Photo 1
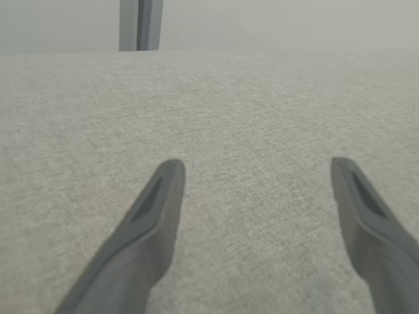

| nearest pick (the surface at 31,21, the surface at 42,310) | The surface at 42,310 |
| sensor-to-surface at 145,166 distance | 0.16 m |
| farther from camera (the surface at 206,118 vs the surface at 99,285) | The surface at 206,118 |
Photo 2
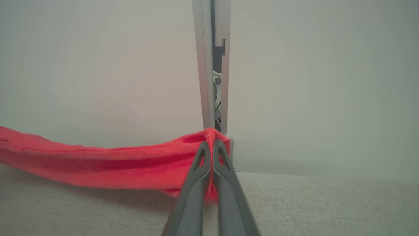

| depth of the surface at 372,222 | 0.16 m |
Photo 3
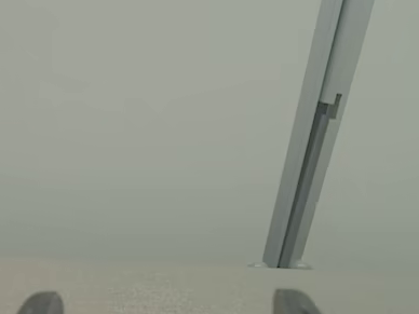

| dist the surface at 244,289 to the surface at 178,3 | 0.39 m |
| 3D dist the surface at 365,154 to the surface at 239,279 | 0.43 m |
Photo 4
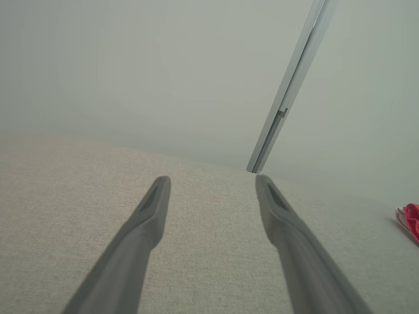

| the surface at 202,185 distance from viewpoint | 0.37 m |
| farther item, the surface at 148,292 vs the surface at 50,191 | The surface at 50,191 |
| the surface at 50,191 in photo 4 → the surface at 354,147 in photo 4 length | 0.95 m |
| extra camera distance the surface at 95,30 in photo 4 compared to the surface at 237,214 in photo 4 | 0.26 m |
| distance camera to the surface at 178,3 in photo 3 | 0.68 m |
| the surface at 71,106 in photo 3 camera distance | 0.68 m |
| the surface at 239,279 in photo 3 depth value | 0.44 m |
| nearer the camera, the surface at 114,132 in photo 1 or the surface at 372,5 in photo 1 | The surface at 114,132 in photo 1 |
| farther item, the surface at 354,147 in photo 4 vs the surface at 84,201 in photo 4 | The surface at 354,147 in photo 4 |
